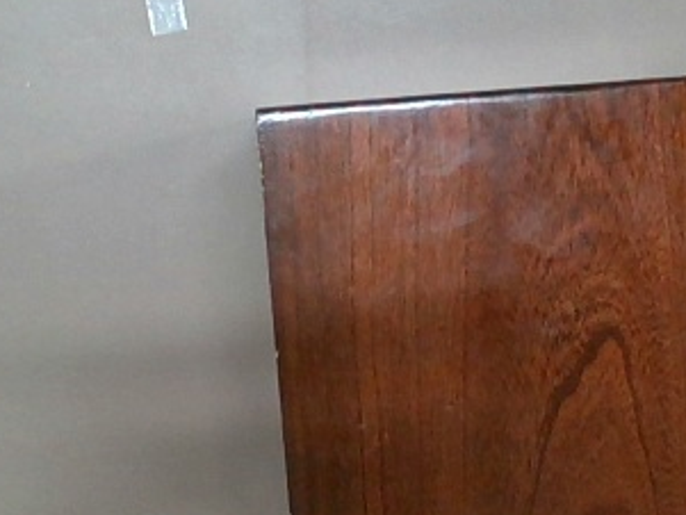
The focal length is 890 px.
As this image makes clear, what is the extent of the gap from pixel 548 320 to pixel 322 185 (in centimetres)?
12.3

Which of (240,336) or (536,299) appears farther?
(240,336)

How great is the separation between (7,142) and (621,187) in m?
0.396

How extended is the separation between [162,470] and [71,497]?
0.068 metres

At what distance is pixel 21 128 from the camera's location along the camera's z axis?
0.583 meters

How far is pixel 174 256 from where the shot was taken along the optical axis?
0.604 meters

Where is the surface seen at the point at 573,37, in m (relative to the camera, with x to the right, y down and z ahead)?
(0.157, -0.151, 0.608)

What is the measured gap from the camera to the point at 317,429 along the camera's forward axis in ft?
1.359

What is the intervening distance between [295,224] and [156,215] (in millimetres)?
226

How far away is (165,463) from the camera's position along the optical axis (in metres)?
0.622

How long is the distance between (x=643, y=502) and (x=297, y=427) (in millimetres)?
172

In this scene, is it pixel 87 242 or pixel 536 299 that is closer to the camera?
pixel 536 299

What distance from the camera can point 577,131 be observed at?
0.406 m

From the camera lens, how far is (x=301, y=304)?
0.405 meters

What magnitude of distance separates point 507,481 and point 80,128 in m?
0.358

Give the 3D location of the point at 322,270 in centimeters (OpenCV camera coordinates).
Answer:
(-1.0, 0.6, 40.4)

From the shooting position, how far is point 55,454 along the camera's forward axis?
0.615 m

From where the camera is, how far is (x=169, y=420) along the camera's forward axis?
61.9 centimetres

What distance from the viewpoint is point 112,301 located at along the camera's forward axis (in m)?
0.604

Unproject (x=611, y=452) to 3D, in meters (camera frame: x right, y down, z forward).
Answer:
(0.128, 0.093, 0.429)

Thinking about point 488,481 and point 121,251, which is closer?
point 488,481
